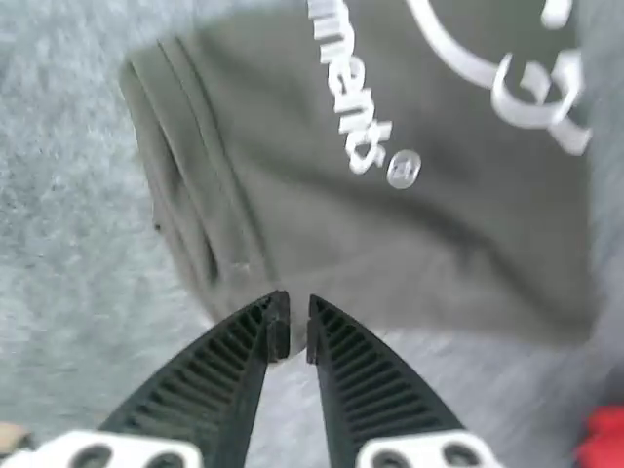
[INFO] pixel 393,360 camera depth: 10.2 cm
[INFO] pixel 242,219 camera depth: 20.2 cm
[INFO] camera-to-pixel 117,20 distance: 17.5 cm
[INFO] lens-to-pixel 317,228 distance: 20.3 cm
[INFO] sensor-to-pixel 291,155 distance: 19.2 cm
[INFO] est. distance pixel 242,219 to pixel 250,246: 1.3 cm
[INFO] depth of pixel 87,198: 20.0 cm
